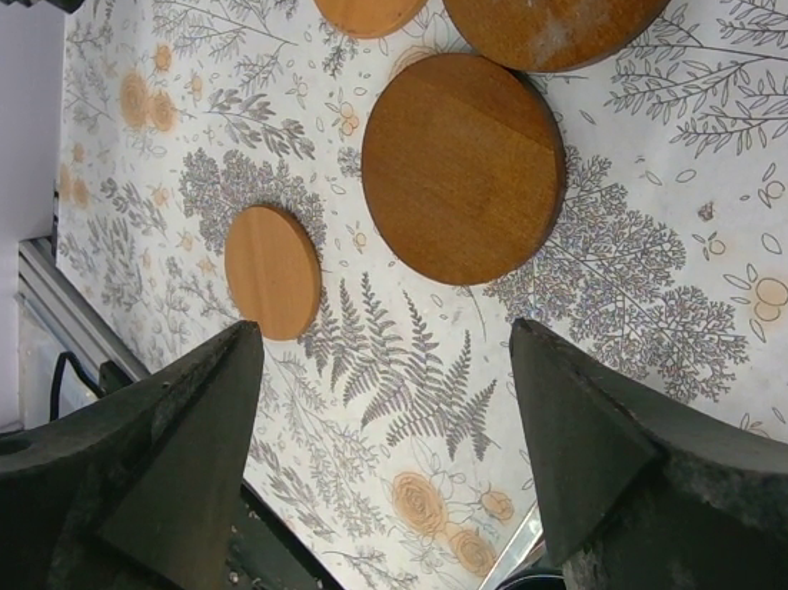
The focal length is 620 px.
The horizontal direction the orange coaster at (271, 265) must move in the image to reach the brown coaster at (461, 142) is right.
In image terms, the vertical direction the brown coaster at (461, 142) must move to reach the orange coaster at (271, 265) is down.
